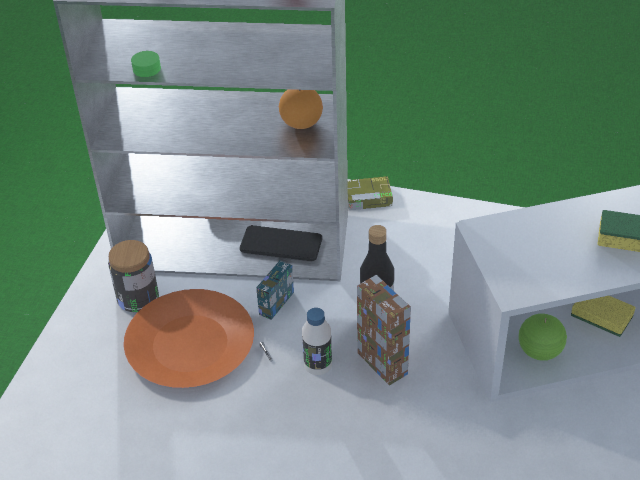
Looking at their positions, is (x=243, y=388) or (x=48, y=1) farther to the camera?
(x=48, y=1)

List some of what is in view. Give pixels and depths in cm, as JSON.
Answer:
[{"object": "sponge", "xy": [605, 313], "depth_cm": 185.6}, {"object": "jar", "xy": [132, 275], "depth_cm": 187.3}]

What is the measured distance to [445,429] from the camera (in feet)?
5.690

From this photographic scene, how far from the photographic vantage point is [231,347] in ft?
6.124

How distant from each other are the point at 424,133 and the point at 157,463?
2.116 metres

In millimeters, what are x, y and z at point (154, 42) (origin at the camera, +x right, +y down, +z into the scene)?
(-283, -338, 1792)

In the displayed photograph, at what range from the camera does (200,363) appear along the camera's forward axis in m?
1.847

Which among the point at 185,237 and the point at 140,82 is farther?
the point at 185,237

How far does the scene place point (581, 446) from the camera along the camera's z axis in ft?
5.585

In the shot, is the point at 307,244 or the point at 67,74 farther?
the point at 67,74

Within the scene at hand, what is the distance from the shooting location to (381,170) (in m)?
3.453

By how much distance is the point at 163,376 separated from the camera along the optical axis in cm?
181.6

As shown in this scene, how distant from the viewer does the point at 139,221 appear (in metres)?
2.119

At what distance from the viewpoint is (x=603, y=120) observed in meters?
3.612

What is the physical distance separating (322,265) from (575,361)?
1.664 feet

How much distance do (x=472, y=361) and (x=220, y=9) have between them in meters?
2.724

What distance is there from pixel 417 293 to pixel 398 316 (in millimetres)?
272

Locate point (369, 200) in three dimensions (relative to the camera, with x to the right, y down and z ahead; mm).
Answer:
(100, -80, 2119)
